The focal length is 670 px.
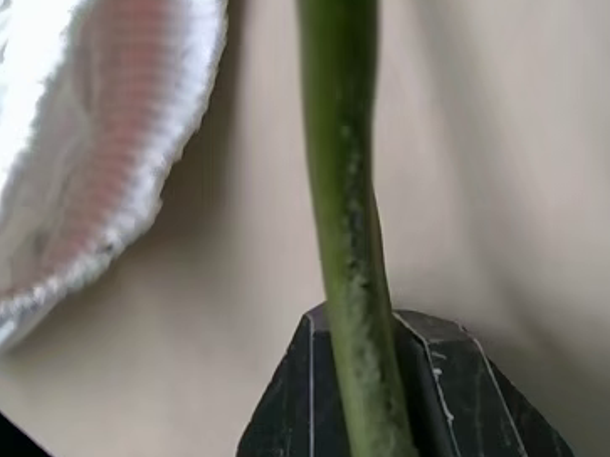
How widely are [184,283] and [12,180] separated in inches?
1.36

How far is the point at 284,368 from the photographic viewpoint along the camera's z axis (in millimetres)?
70

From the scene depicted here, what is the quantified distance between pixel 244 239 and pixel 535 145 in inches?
2.01

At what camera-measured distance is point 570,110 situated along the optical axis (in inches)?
3.50

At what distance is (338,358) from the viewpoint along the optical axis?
0.066 meters

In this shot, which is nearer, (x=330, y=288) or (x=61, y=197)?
(x=330, y=288)

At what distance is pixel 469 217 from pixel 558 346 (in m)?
0.022

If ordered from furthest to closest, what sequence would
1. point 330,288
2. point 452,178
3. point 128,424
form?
point 128,424 > point 452,178 > point 330,288

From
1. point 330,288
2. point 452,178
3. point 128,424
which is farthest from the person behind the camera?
point 128,424

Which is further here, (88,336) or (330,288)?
(88,336)

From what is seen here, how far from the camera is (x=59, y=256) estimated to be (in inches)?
4.84

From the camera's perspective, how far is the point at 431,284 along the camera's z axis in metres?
0.101

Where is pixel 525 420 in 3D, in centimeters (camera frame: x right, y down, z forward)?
(2.2, 1.9, 6.4)

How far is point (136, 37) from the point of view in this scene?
0.370 feet

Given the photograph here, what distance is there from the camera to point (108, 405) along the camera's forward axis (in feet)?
0.479

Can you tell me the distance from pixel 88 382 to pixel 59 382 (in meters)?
0.011

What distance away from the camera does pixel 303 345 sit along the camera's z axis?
73 millimetres

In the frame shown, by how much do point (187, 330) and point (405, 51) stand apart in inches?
2.57

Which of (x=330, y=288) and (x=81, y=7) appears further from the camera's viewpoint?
(x=81, y=7)

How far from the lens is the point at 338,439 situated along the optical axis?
6.2cm

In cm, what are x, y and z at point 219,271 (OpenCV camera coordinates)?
(-1.5, 0.8, 12.1)

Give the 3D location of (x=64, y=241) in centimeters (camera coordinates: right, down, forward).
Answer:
(-4.3, 0.2, 12.2)

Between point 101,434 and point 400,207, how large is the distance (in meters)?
0.091
